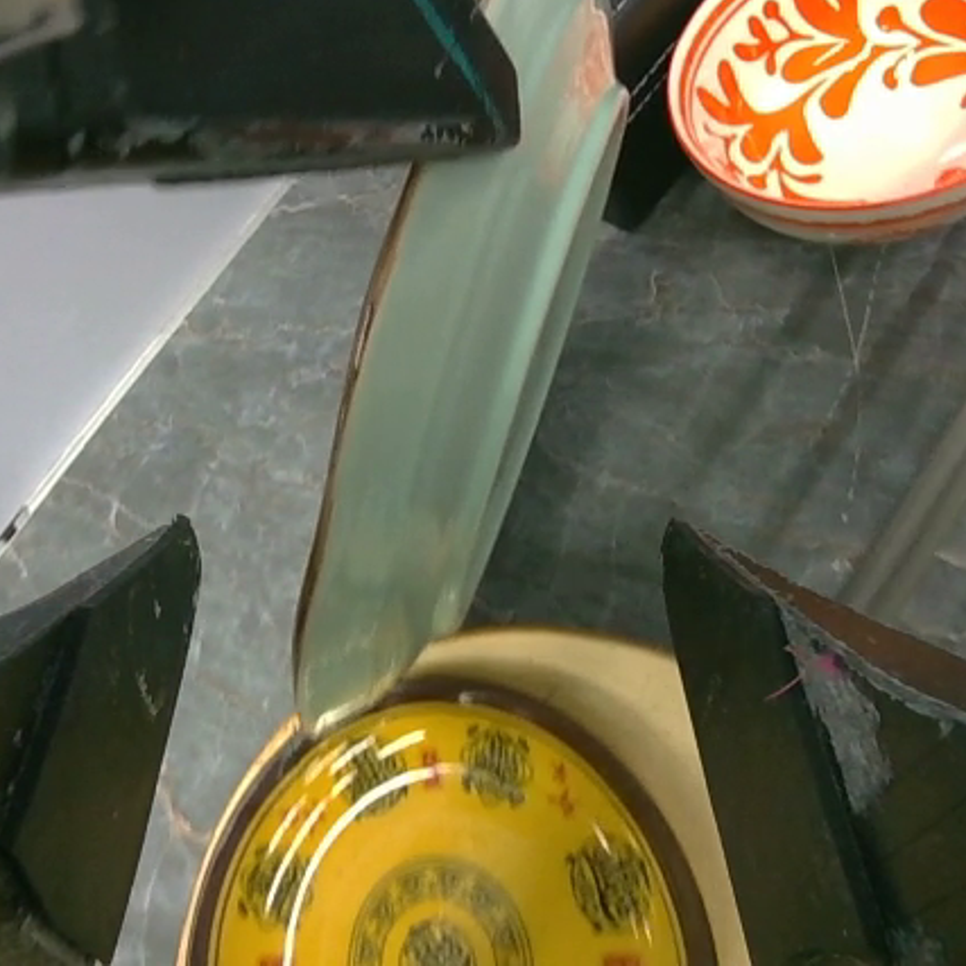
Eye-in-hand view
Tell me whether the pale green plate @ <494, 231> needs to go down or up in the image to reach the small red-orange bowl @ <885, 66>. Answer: Up.
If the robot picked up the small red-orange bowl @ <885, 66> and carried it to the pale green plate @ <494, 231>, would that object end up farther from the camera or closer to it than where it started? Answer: Closer.
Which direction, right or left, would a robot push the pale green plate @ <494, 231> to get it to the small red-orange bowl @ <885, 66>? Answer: Right.
